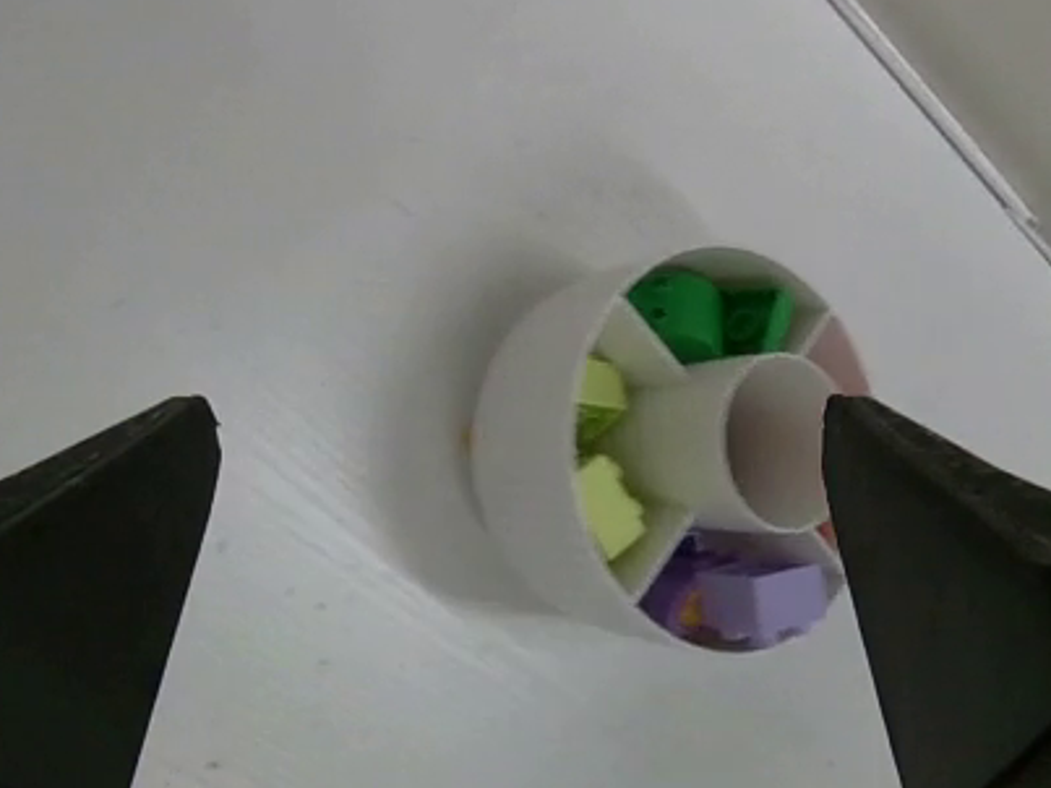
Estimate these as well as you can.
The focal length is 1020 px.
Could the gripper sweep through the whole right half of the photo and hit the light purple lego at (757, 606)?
yes
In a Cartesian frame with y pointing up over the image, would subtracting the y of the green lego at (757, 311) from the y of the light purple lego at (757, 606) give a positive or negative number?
negative
